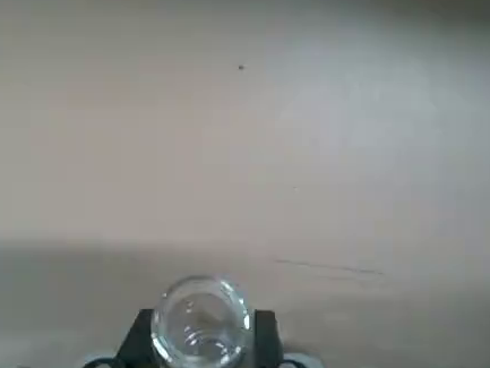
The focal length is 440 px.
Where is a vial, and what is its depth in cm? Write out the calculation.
Position in the image: (200, 318)
Edges: (153, 344), (249, 344)
Span in pixels = 249 - 153 = 96 px
True span: about 2.6 cm
Distance from the camera = focal length * true span / span in pixels = 440 * 2.6 / 96 = 11.9 cm
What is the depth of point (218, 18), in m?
0.27
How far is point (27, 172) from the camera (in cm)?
21.1
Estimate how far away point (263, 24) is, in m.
0.26
